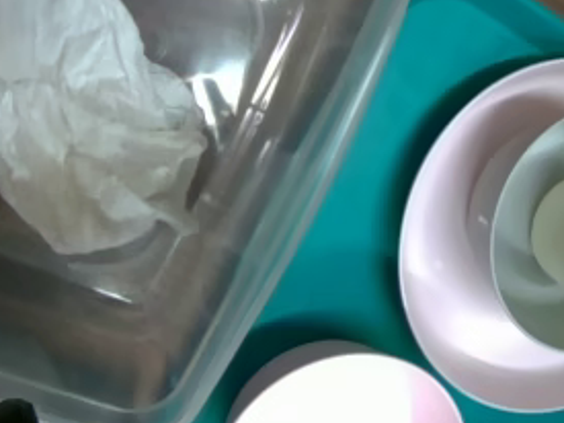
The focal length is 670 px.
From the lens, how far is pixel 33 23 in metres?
0.252

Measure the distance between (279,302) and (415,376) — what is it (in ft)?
0.242

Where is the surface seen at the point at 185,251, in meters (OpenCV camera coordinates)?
(-0.042, 0.018, 0.310)

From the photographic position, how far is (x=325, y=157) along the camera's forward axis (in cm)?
21.3

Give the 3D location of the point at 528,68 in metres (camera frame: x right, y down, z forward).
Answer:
(0.116, -0.067, 0.302)

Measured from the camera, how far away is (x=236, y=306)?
0.218 metres

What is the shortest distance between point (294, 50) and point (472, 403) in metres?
0.213

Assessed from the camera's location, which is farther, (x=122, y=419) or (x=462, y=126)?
(x=462, y=126)

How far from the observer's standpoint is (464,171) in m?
0.320

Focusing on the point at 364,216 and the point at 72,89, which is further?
the point at 364,216

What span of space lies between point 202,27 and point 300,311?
0.140m

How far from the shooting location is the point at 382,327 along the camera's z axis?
1.115 ft

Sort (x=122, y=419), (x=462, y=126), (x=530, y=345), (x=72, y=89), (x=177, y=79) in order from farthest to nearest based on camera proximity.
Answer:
(x=530, y=345) > (x=462, y=126) > (x=177, y=79) > (x=72, y=89) > (x=122, y=419)

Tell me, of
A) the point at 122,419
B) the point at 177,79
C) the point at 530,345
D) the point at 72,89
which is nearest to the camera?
the point at 122,419

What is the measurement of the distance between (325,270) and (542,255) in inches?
4.24

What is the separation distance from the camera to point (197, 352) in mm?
221

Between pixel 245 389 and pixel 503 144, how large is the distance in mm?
171

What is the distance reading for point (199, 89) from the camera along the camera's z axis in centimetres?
29.8

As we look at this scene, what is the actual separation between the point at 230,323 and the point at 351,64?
3.60 inches

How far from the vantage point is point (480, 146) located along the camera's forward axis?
31.8 centimetres

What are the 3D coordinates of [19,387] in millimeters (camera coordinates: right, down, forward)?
(-79, 53, 213)

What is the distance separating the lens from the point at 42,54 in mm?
255

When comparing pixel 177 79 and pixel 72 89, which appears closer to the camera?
pixel 72 89
